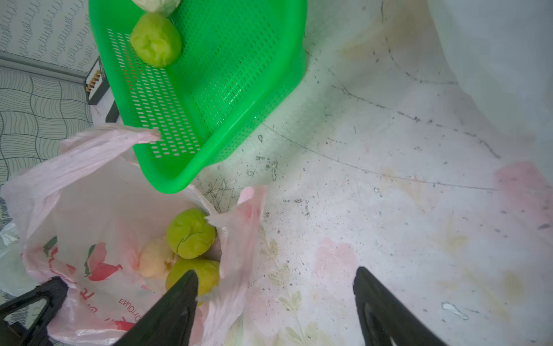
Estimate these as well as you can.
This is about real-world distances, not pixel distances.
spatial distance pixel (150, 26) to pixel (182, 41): 6 centimeters
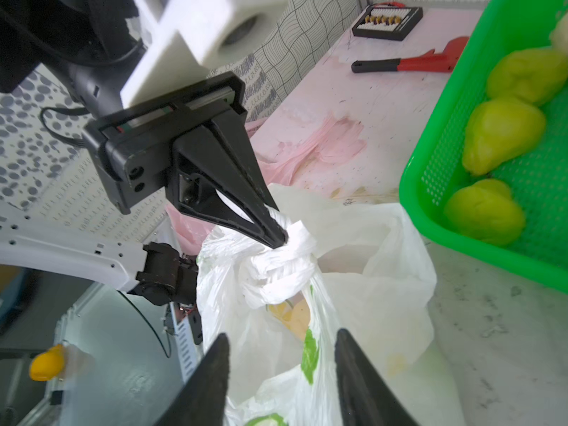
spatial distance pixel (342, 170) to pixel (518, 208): 25 centimeters
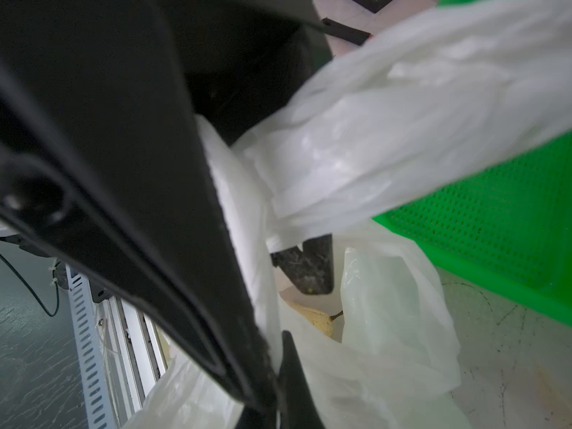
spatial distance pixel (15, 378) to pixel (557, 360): 74 centimeters
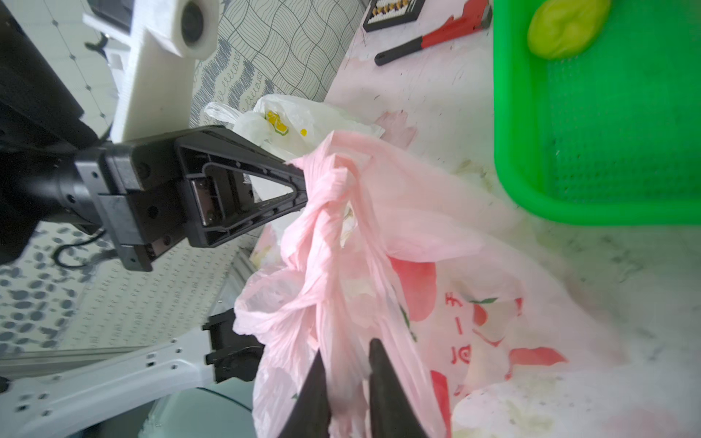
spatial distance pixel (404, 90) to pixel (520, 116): 25 centimeters
